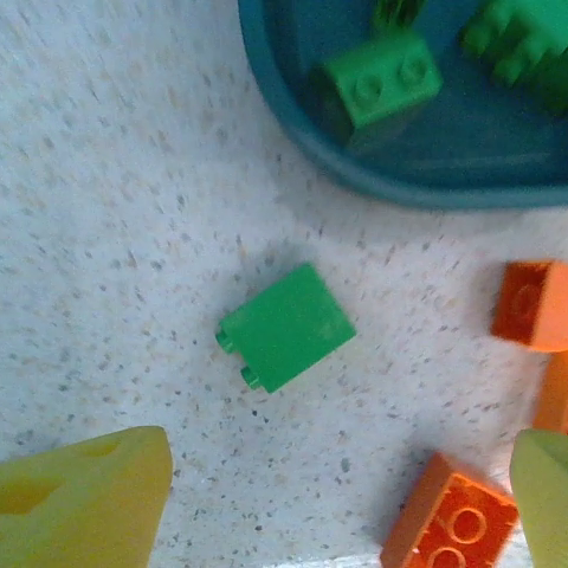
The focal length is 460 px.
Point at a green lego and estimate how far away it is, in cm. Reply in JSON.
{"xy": [292, 324], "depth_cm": 15.8}
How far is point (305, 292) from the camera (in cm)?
15.9
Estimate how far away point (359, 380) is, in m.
0.181
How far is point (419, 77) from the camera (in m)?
0.147
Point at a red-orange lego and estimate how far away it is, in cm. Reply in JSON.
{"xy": [555, 307], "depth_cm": 15.6}
